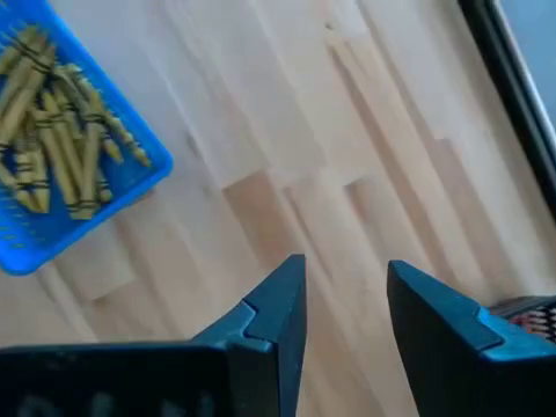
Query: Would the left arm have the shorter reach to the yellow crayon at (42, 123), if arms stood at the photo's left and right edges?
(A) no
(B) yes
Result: (B)
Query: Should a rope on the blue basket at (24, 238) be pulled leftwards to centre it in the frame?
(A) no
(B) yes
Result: (A)
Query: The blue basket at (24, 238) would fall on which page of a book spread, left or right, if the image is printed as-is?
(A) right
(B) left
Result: (B)
